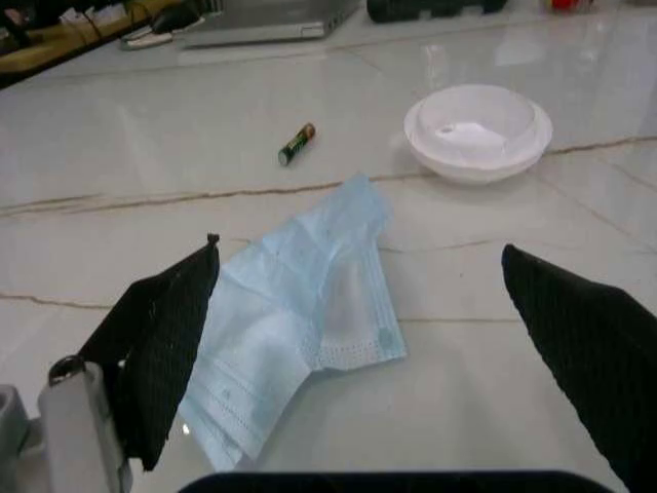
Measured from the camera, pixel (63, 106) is 19.1 inches away.
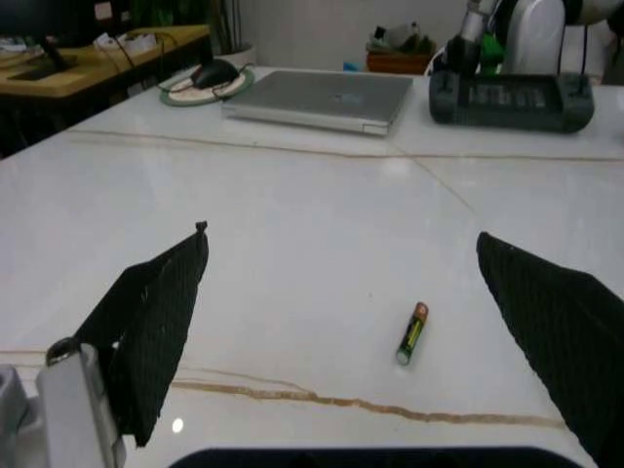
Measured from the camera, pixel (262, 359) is 9.2 inches away.
